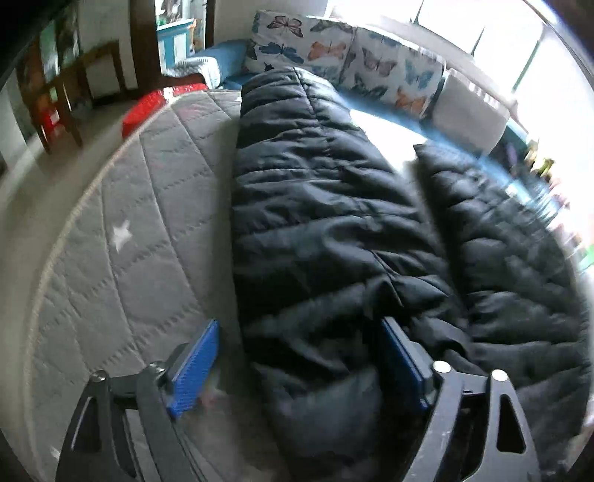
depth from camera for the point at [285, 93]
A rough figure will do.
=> It's roughly 0.18 meters from the lens.
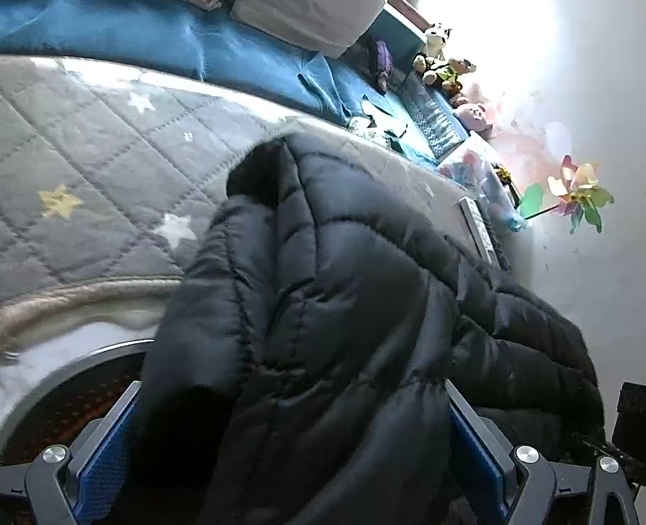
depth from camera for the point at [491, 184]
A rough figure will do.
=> It's roughly 1.29 meters from the lens.
